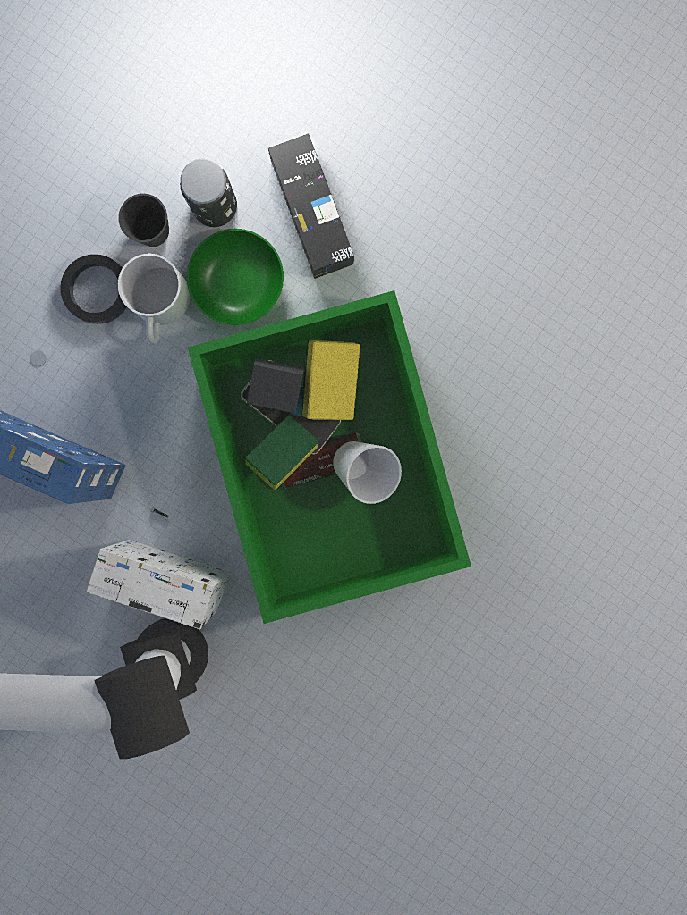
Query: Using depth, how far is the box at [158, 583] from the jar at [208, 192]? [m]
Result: 0.55 metres
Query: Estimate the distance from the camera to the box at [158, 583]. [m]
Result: 1.53 metres
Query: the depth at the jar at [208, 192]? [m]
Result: 1.60 metres
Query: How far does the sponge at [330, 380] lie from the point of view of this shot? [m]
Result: 1.60 metres
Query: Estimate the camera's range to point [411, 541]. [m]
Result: 1.74 metres
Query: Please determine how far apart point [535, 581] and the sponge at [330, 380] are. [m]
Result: 0.46 metres
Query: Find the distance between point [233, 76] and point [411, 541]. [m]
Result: 0.77 metres
